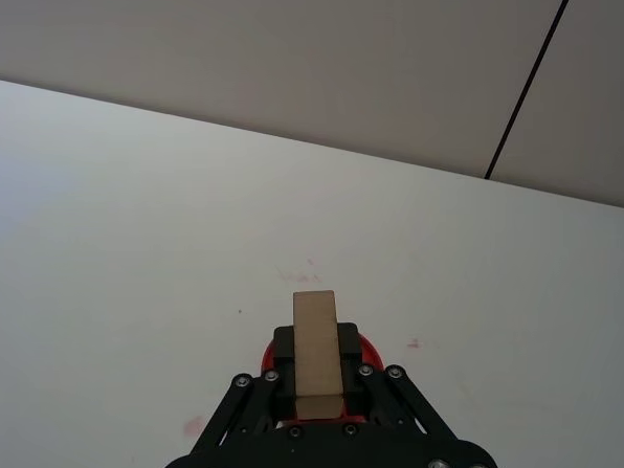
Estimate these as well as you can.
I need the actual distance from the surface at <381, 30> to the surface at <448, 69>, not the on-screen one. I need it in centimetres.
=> Roughly 6.6 centimetres.
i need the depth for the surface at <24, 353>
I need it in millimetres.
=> Roughly 214 millimetres.
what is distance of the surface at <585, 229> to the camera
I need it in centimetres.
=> Roughly 36.4 centimetres.
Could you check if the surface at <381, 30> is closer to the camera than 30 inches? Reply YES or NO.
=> YES.
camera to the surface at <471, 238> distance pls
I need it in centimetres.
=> Roughly 33.7 centimetres.
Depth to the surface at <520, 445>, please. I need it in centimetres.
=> Roughly 20.9 centimetres.
